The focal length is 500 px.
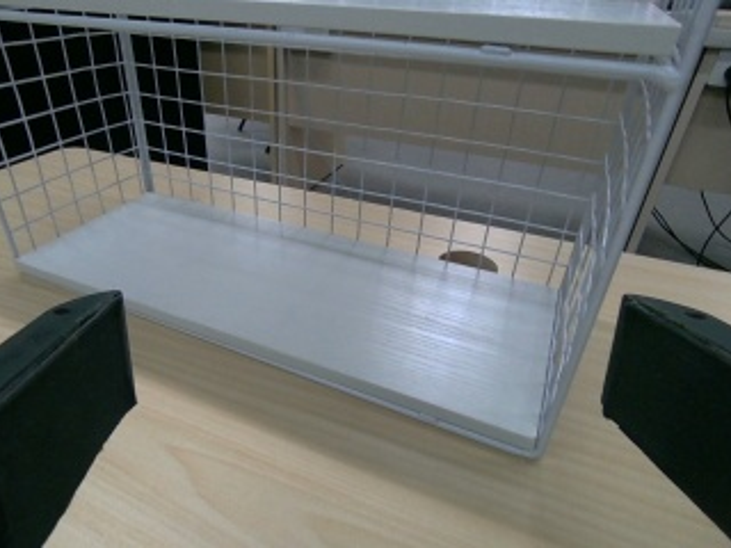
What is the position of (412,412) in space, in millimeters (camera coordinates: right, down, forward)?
(26, 78, 284)

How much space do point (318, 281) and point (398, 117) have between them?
1.405 m

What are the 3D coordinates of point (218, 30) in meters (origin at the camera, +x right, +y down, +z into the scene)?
(-0.066, -0.108, 0.215)

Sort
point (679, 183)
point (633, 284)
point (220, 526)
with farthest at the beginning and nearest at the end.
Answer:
point (679, 183) > point (633, 284) > point (220, 526)

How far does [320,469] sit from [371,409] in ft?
0.162

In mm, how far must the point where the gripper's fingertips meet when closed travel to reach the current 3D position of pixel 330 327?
228

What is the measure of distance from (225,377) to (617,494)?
0.719 feet

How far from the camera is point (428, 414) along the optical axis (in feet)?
0.921

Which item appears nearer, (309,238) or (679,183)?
(309,238)

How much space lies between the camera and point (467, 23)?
0.180 m

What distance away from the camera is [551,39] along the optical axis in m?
0.174

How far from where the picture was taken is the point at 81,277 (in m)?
0.358

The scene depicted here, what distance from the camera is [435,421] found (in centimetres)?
28.0

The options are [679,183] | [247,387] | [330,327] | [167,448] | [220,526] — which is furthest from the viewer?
[679,183]

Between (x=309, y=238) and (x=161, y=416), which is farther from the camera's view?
(x=309, y=238)

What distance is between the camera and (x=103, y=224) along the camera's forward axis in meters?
0.435

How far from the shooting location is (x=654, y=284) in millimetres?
425

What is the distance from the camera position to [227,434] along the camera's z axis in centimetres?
26.3

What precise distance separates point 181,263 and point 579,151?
1.390 meters

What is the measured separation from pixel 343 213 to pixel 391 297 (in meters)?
0.157

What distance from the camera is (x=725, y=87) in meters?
1.325

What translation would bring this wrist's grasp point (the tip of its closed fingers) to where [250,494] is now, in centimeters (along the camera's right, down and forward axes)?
(-5.4, 10.0, 12.3)

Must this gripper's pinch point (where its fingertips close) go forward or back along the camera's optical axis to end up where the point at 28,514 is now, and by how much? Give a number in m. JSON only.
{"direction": "back", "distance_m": 0.053}

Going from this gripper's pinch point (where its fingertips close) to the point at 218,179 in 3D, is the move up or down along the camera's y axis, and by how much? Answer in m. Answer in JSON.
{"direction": "up", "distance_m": 0.117}

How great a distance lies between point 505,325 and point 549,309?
1.73 inches

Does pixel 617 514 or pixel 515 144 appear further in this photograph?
pixel 515 144

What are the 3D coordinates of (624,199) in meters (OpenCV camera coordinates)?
(0.096, -0.028, 0.194)
